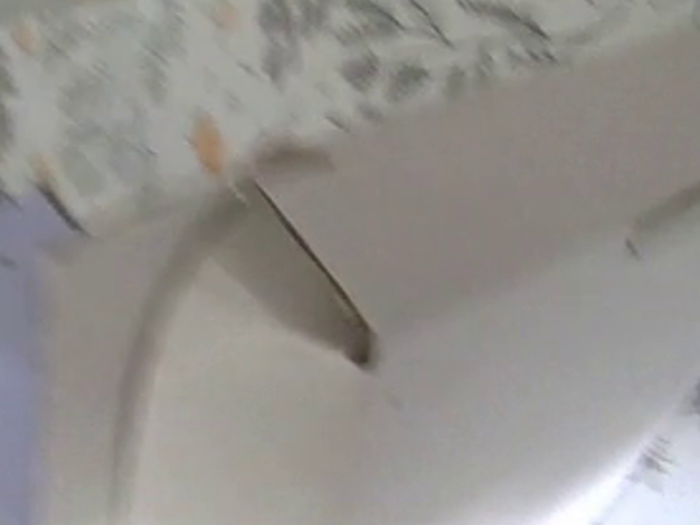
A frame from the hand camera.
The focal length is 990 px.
pixel <171, 404> depth estimate - 12.4 centimeters
camera depth of pixel <237, 432> - 12.5 centimeters
point-to-point distance pixel <171, 404>–pixel <483, 39> - 15.3 centimeters
pixel <221, 19> distance from viewpoint - 32.0 centimeters
range to pixel <120, 204> - 40.5 centimeters
point-to-point distance pixel <429, 475>–pixel <120, 204> - 28.5 centimeters
